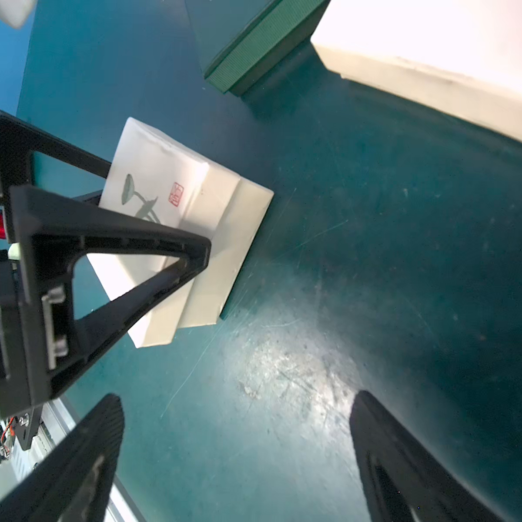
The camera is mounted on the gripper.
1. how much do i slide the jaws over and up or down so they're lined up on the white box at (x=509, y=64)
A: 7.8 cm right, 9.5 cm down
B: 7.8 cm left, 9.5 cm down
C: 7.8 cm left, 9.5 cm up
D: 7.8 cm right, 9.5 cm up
D: 7.8 cm right, 9.5 cm up
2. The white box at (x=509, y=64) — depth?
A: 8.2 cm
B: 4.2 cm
A: 8.2 cm
